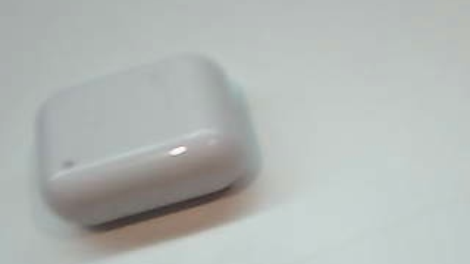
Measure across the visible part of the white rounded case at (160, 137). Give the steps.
Real span: about 6.1 cm
Opposite edges: (38, 172), (248, 113)
Span in pixels = sqrt((248 - 38)^2 + (172 - 113)^2) = 218 px
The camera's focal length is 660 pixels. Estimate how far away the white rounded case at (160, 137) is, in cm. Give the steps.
Depth = focal length * real span / span in pixels = 660 * 6.1 / 218 = 18.5 cm
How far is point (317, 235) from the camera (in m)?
0.18
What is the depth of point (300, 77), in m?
0.21
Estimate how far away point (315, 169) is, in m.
0.19
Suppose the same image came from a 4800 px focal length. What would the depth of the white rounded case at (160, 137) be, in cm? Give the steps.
Depth = focal length * real span / span in pixels = 4800 * 6.1 / 218 = 134.3 cm
